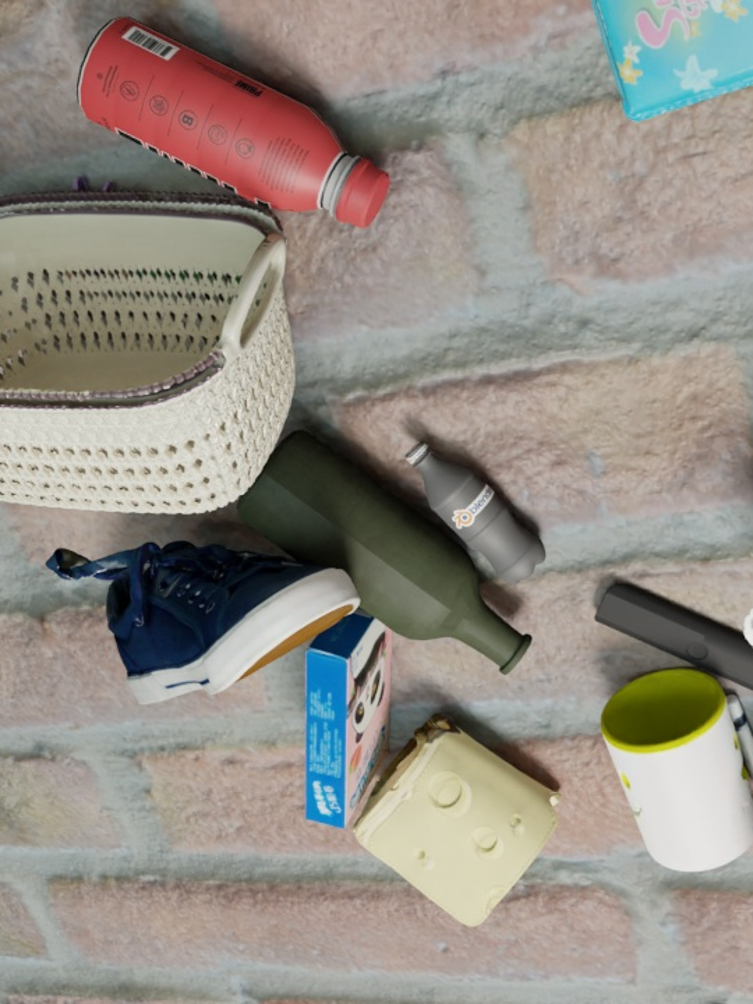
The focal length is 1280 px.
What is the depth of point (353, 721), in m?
0.88
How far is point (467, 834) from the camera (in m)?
0.88
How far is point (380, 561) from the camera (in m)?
0.80
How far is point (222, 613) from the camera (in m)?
0.77
